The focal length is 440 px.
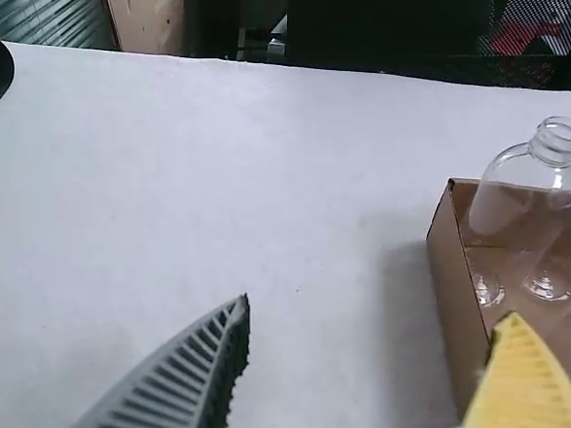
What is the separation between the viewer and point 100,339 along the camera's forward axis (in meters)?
0.257

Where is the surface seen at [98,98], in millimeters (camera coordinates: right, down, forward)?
(-182, -112, 427)

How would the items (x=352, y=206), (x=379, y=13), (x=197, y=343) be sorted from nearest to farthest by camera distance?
1. (x=197, y=343)
2. (x=352, y=206)
3. (x=379, y=13)

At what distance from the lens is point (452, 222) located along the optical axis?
0.861 feet

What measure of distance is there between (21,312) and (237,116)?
243 mm

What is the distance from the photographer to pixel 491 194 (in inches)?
8.55

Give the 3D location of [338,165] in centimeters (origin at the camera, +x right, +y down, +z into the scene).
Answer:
(4.4, -4.1, 37.0)

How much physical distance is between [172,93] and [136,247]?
0.199 meters

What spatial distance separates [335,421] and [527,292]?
15.7 cm

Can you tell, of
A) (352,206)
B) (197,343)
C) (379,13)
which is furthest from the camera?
(379,13)

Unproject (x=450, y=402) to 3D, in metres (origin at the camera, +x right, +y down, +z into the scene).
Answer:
(0.091, 0.104, 0.244)

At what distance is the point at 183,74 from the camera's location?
467mm

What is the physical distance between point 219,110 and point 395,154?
171mm

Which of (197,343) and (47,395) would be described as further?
(47,395)

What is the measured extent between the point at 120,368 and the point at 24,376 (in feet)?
0.175

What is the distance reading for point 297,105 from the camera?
17.02 inches

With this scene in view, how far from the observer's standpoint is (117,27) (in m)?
1.048

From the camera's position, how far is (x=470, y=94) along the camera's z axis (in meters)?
0.456

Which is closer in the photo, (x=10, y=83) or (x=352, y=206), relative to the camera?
(x=352, y=206)

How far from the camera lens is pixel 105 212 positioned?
0.322 metres

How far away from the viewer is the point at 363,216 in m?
0.330

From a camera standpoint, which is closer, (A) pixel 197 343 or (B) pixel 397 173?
(A) pixel 197 343
